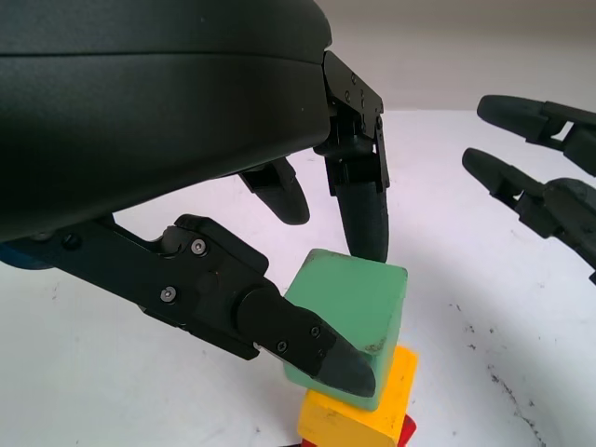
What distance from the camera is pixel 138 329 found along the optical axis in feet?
0.909

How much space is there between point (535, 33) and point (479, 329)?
0.449 meters

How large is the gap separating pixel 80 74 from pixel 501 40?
1.982 ft

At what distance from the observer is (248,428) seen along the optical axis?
0.775 ft

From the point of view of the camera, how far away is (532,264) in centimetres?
34.8

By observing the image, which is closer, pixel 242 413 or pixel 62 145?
pixel 62 145

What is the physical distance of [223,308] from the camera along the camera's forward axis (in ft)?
0.292

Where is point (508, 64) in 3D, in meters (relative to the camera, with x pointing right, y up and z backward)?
(0.312, 0.229, -0.533)

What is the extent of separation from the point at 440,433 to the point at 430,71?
0.470 metres

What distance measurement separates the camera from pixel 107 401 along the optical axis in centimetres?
24.1

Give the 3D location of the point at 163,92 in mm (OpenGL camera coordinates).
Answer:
(-20, 19, -54)

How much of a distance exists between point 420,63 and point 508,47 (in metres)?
0.128

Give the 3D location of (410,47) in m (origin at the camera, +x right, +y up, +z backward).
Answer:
(0.156, 0.238, -0.501)

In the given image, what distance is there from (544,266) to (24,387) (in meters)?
0.440

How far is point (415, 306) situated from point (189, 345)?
18.4 centimetres

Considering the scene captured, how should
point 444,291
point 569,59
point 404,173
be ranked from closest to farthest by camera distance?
point 444,291 → point 404,173 → point 569,59

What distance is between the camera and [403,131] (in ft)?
1.573

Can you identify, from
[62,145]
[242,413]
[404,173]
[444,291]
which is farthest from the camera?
[404,173]

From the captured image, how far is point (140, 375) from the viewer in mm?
254

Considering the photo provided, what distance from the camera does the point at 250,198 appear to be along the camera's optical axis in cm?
38.8

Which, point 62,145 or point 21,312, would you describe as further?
point 21,312

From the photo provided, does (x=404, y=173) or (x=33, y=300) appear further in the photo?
(x=404, y=173)

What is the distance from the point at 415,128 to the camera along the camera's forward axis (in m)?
0.488
